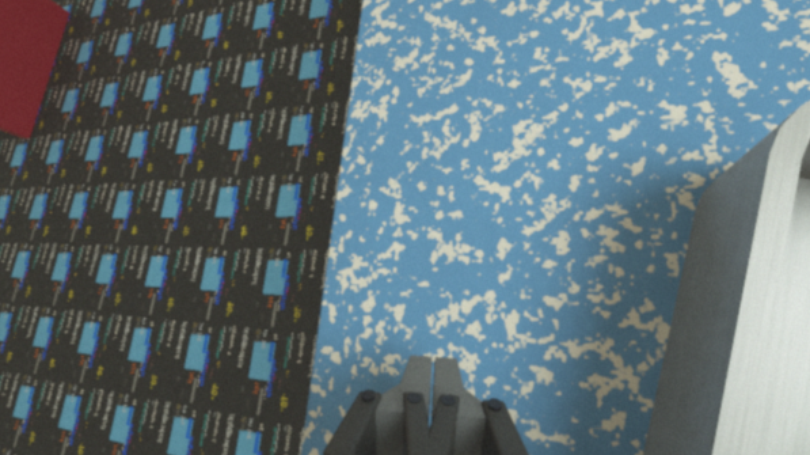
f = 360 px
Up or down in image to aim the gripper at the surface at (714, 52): up
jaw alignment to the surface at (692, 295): right 10.2 cm and up 3.5 cm
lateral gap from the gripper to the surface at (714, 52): right 13.4 cm
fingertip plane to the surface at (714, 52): 8.4 cm
